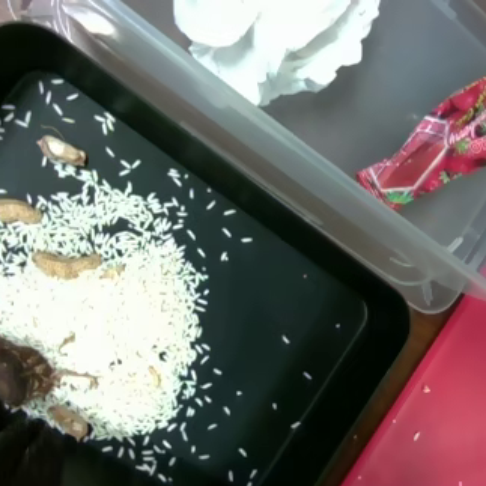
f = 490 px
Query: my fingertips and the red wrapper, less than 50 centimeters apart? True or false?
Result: True.
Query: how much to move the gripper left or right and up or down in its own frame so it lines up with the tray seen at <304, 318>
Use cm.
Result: right by 0.7, down by 9.3
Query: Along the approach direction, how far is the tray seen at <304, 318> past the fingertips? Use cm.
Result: 19.9
